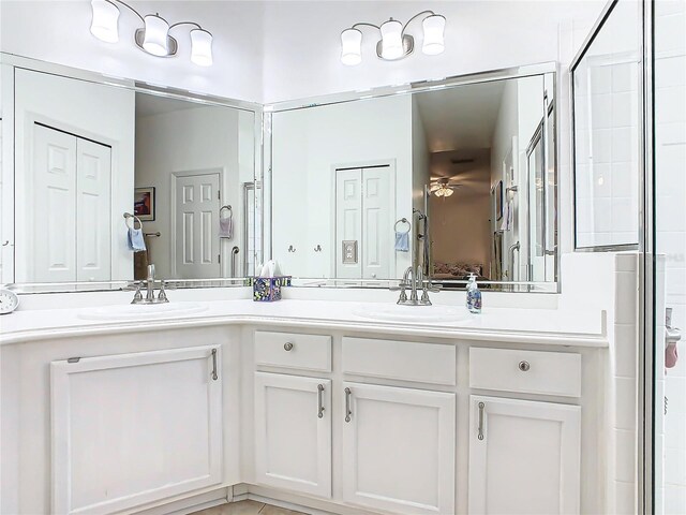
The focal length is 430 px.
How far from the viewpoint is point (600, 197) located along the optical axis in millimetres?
1509

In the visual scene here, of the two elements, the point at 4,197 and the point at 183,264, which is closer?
the point at 4,197

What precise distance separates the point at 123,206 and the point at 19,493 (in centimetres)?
119

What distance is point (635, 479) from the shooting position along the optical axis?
3.89 ft

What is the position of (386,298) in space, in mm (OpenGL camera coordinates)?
(212, -201, -2084)

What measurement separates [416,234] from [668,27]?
1.14 metres

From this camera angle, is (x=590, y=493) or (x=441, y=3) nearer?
(x=590, y=493)

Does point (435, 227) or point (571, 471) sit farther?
point (435, 227)

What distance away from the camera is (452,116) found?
1.99 meters

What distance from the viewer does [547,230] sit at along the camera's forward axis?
1833mm

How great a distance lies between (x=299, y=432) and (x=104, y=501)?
2.30ft

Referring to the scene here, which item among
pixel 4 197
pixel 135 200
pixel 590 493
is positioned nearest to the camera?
pixel 590 493

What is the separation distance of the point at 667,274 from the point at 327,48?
185 cm

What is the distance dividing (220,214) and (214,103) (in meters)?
0.58

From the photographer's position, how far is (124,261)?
6.59ft

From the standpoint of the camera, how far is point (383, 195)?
210cm

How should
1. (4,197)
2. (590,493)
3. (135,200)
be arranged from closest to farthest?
(590,493) < (4,197) < (135,200)

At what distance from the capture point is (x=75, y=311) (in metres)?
1.79

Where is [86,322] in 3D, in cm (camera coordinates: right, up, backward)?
(-90, -23, -150)

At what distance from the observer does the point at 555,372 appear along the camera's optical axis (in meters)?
1.30

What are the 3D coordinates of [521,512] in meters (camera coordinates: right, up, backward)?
(0.56, -0.80, -1.35)

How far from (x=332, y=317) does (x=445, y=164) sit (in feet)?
2.96

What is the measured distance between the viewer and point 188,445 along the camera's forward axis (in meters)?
1.63
